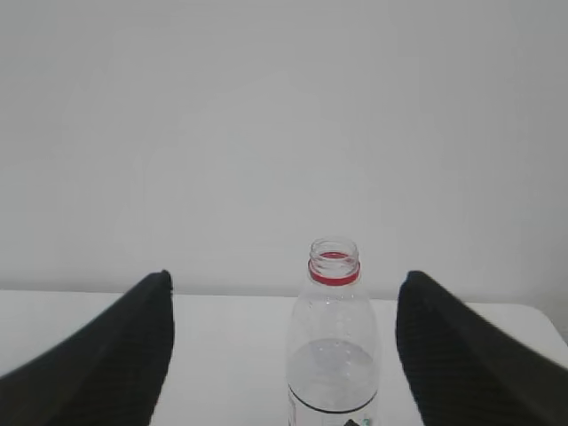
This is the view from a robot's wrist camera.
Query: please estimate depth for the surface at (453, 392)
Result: 3.3 inches.
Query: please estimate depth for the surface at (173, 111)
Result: 19.4 inches.
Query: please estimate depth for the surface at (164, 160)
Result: 20.4 inches.
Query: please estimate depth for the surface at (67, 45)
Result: 18.4 inches.
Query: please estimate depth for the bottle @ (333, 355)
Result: 10.5 inches.
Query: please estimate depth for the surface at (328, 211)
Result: 20.9 inches.
